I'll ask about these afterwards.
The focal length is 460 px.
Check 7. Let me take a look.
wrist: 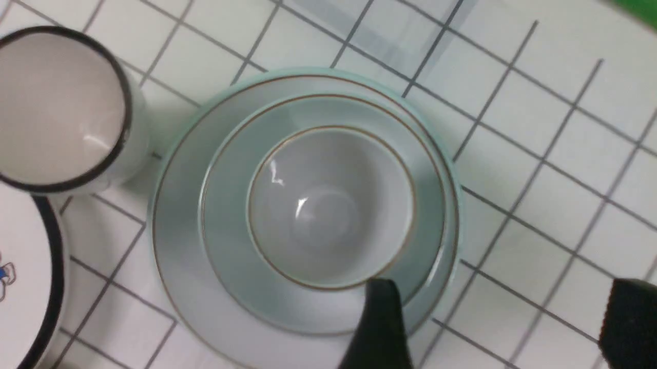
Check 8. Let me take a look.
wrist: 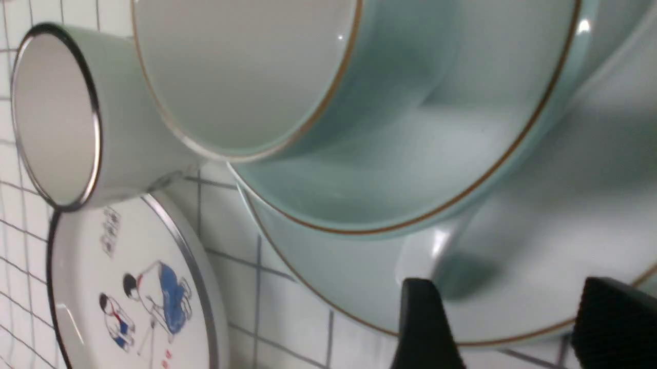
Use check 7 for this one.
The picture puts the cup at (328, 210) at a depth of 10.5 inches.
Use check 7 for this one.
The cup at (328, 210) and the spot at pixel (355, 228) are 0.7 inches apart.
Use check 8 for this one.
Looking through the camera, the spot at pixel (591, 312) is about 4.4 inches away.
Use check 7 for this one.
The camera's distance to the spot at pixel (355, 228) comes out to 10.6 inches.
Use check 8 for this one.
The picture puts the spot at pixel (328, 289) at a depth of 7.7 inches.
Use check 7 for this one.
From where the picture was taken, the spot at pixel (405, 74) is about 10.7 inches away.
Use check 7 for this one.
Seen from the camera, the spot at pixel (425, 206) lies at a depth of 10.4 inches.
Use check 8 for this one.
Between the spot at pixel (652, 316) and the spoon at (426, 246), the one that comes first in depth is the spot at pixel (652, 316).
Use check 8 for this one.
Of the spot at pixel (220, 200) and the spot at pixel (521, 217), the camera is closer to the spot at pixel (521, 217).
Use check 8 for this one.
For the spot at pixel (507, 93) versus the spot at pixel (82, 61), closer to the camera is the spot at pixel (507, 93).
